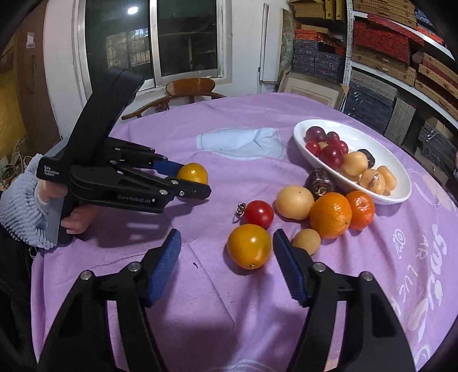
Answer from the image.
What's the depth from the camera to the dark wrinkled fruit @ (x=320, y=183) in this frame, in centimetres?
19.2

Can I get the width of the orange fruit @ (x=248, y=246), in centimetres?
3.8

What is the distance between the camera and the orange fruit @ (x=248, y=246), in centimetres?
13.3

